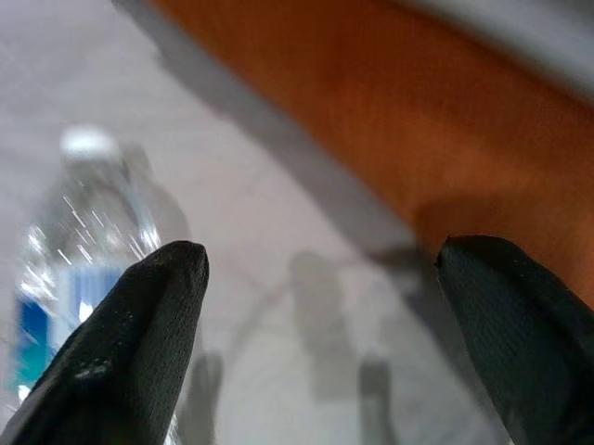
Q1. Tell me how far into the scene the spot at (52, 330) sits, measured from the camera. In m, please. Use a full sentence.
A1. Relative to the camera, the spot at (52, 330) sits at a depth of 0.137 meters.

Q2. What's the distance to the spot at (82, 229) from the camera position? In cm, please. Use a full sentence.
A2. From the lens, the spot at (82, 229) is about 16.5 centimeters away.

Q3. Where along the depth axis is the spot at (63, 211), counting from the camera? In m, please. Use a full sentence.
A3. The spot at (63, 211) appears at a camera distance of 0.170 meters.

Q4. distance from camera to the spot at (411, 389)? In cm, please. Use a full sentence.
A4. In camera coordinates, the spot at (411, 389) has a depth of 17.0 centimeters.

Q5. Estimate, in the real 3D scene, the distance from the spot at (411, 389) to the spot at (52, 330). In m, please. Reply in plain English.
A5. Straight-line distance, the spot at (411, 389) to the spot at (52, 330): 0.150 meters.

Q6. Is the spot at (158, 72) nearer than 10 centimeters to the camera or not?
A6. No.

